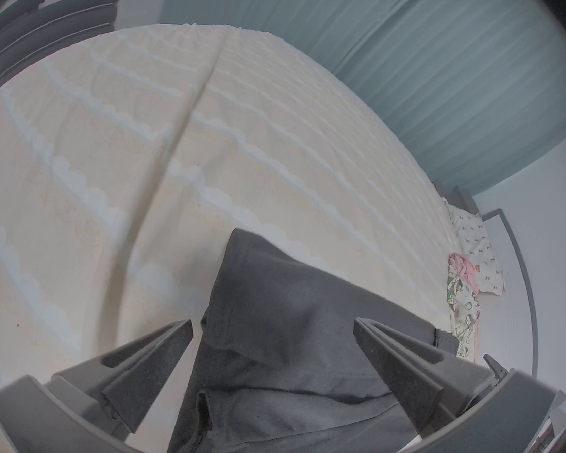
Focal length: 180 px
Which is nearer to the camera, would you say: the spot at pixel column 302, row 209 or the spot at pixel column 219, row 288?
The nearer one is the spot at pixel column 219, row 288.
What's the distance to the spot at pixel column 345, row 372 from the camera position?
The camera is 12.9 centimetres from the spot at pixel column 345, row 372.
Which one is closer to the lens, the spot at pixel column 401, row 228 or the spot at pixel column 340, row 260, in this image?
The spot at pixel column 340, row 260 is the nearer one.
